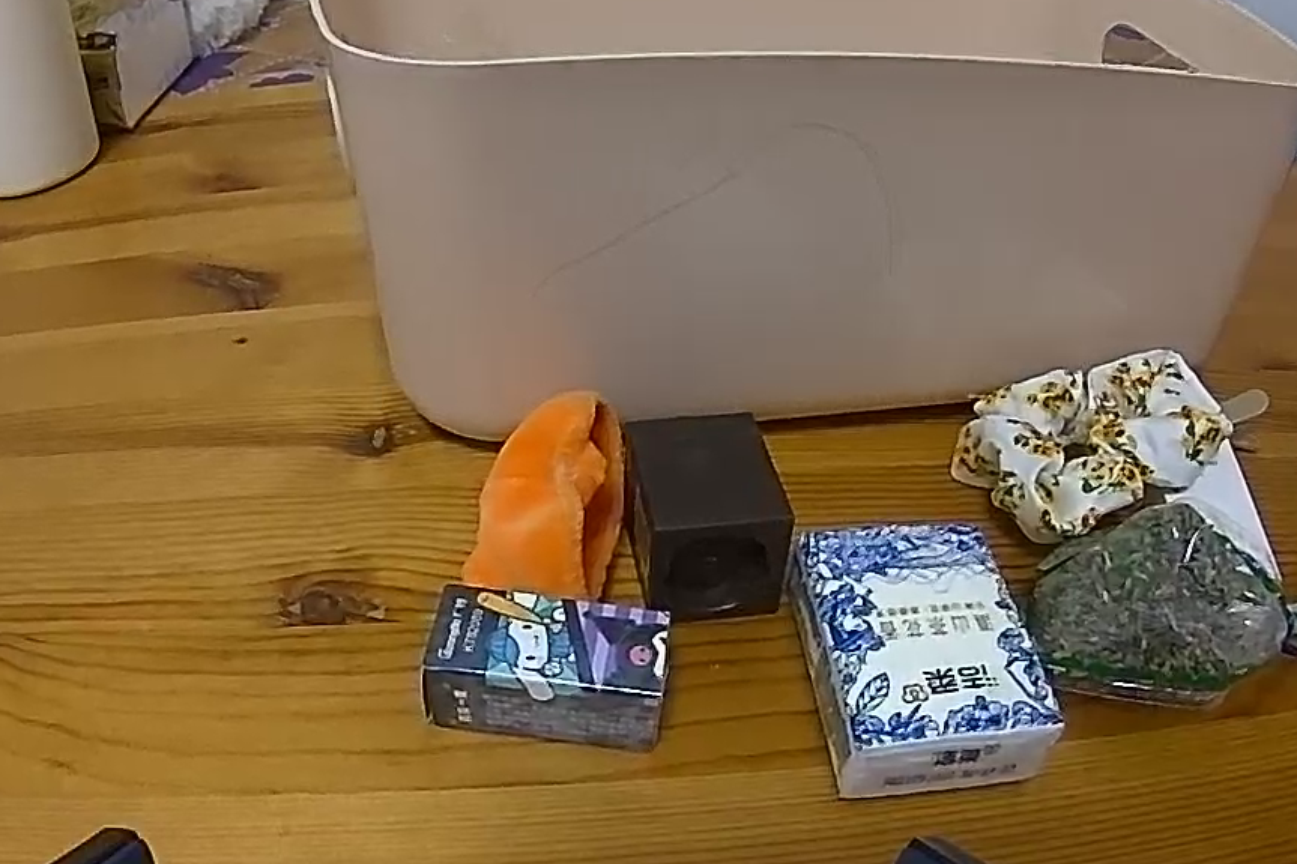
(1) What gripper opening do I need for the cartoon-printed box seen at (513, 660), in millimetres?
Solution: 29 millimetres.
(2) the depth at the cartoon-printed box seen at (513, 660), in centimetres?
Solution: 22.5 centimetres.
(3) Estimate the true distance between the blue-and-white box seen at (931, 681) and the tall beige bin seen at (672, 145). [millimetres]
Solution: 126 millimetres.
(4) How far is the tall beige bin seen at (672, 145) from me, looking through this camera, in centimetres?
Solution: 22.9 centimetres.
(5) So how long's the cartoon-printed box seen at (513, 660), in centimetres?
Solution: 4.8 centimetres.
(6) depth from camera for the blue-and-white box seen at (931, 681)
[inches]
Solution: 8.6 inches.
